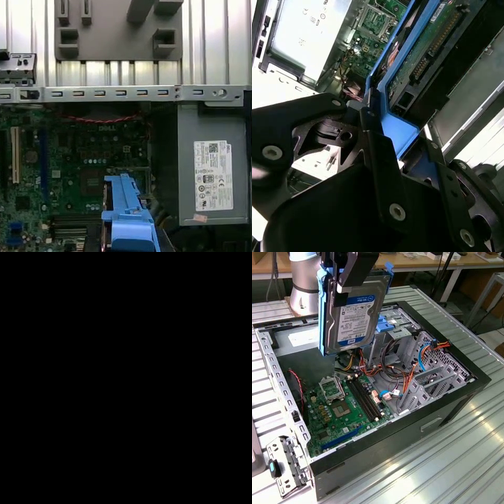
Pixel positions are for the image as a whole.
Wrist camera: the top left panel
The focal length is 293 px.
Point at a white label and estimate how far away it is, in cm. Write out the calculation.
Location: (215, 174)
Opposite edges: (212, 141), (214, 210)
Size in pixels = sqrt((214 - 212)**2 + (210 - 141)**2) = 69 px
True size ~ 7.7 cm
Distance from the camera = focal length * true size / size in pixels = 293 * 7.7 / 69 = 32.7 cm
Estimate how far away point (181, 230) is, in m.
0.474
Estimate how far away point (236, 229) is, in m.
0.330
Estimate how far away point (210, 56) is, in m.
0.483
